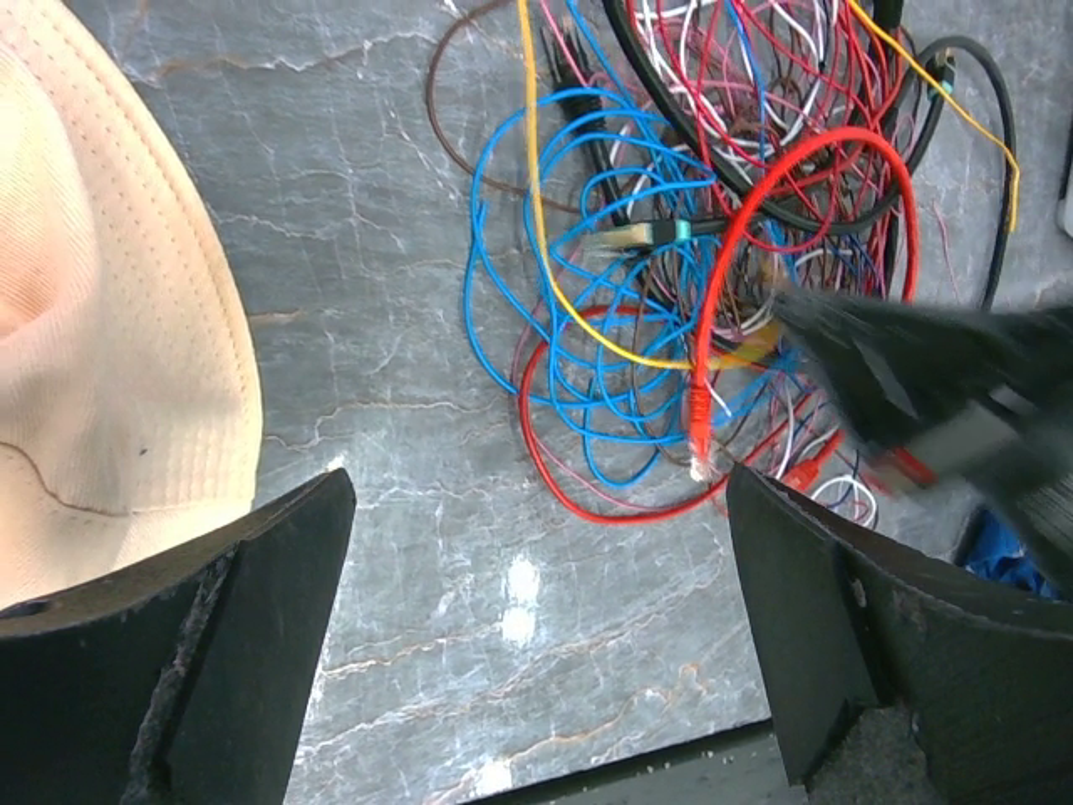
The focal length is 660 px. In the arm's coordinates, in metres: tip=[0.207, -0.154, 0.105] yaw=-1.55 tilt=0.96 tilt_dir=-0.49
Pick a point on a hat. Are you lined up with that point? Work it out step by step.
Hat: pixel (131, 393)
Spot straight below the gripper: (382, 440)
Error right in the image ≈ -0.075 m
Error up in the image ≈ 0.022 m
Image right, in the arm's axes = (cos(yaw), sin(yaw)) = (cos(-1.55), sin(-1.55)) = (0.021, -1.000)
Image up, in the arm's axes = (-sin(yaw), cos(yaw)) = (1.000, 0.021)
Move = error right × image right + error up × image up = -0.075 × (0.021, -1.000) + 0.022 × (1.000, 0.021) = (0.020, 0.075) m
Goal = tip + move = (0.207, -0.154) + (0.020, 0.075) = (0.227, -0.079) m
Length of the move = √(0.020² + 0.075²) = 0.078 m
Lined up (within 0.02 m)? 0.078 ≥ 0.02, so no
